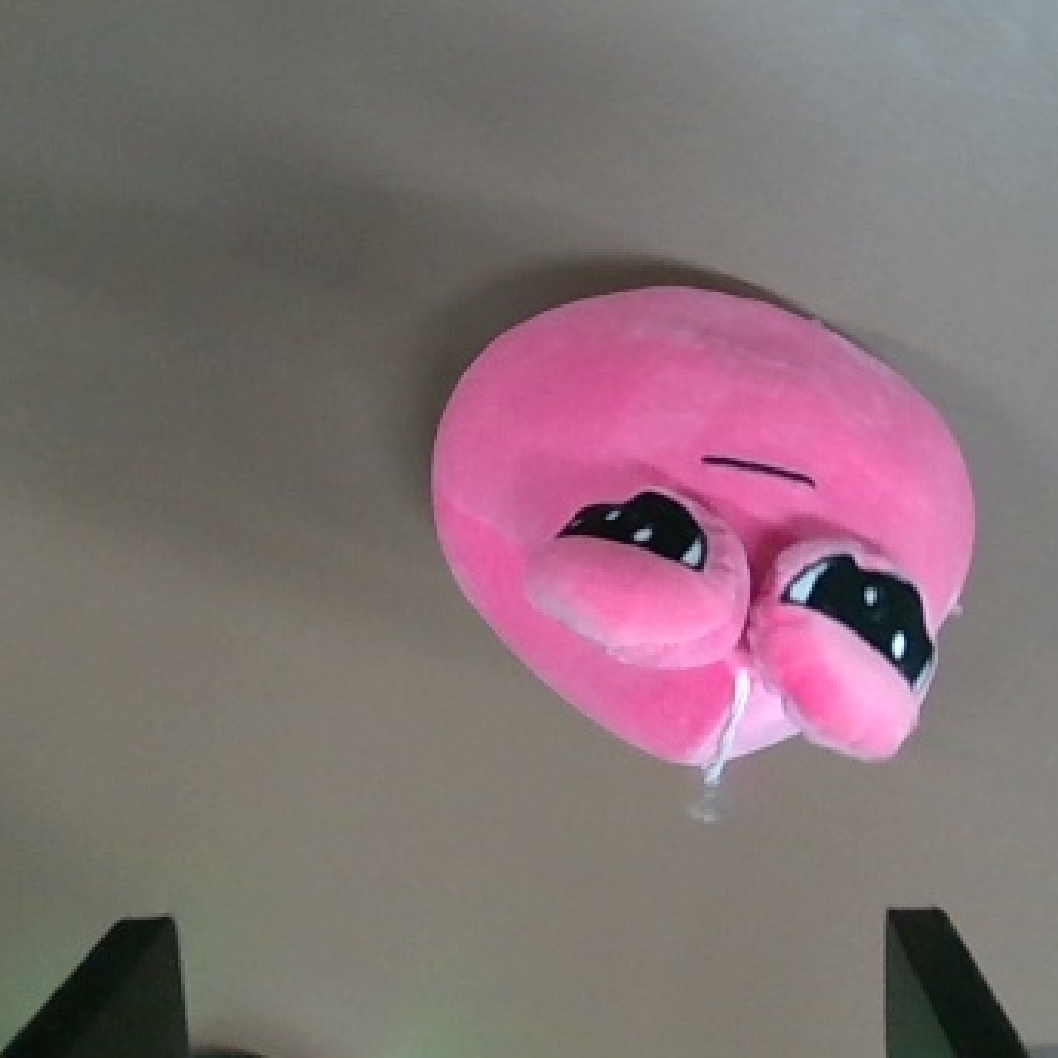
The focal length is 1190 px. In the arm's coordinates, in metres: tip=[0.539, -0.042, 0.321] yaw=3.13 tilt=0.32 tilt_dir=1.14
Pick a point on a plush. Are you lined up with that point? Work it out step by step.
Plush: pixel (705, 512)
Spot straight below the gripper: (659, 432)
Gap right in the picture ≈ 0.015 m
Gap up in the picture ≈ -0.014 m
Picture right, in the arm's axes = (cos(yaw), sin(yaw)) = (cos(3.13), sin(3.13)) = (-1.000, 0.012)
Picture up, in the arm's axes = (-sin(yaw), cos(yaw)) = (-0.012, -1.000)
Move = gap right × picture right + gap up × picture up = 0.015 × (-1.000, 0.012) + (-0.014) × (-0.012, -1.000) = (-0.015, 0.014) m
New position = tip + move = (0.539, -0.042) + (-0.015, 0.014) = (0.524, -0.028) m
Length of the move = √((-0.015)² + 0.014²) = 0.021 m
Lined up (within 0.02 m)? 0.021 ≥ 0.02, so no
